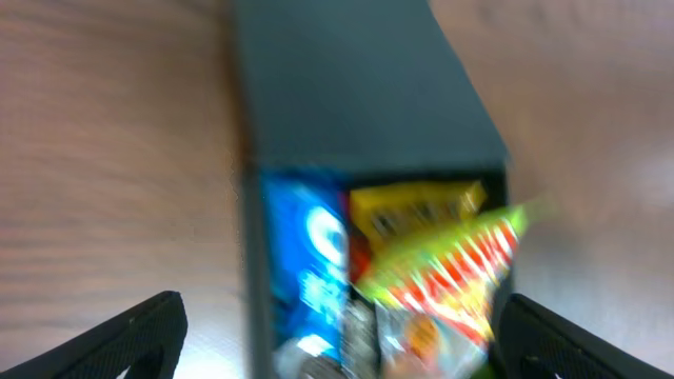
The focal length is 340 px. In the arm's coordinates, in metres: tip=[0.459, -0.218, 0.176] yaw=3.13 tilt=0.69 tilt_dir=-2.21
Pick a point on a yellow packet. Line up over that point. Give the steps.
Yellow packet: at (401, 208)
Going straight down, the gripper lands at: (233, 252)
Gap right in the image ≈ 0.122 m
Gap up in the image ≈ 0.034 m
Image right, in the arm's axes = (cos(yaw), sin(yaw)) = (cos(3.13), sin(3.13)) = (-1.000, 0.012)
Image up, in the arm's axes = (-sin(yaw), cos(yaw)) = (-0.012, -1.000)
Move = gap right * image right + gap up * image up = 0.122 * (-1.000, 0.012) + 0.034 * (-0.012, -1.000) = (-0.122, -0.033) m
New position = tip + move = (0.459, -0.218) + (-0.122, -0.033) = (0.337, -0.251) m
Distance to move = sqrt((-0.122)^2 + (-0.033)^2) = 0.126 m
Already lined up (within 0.02 m)? 0.126 >= 0.02, so no
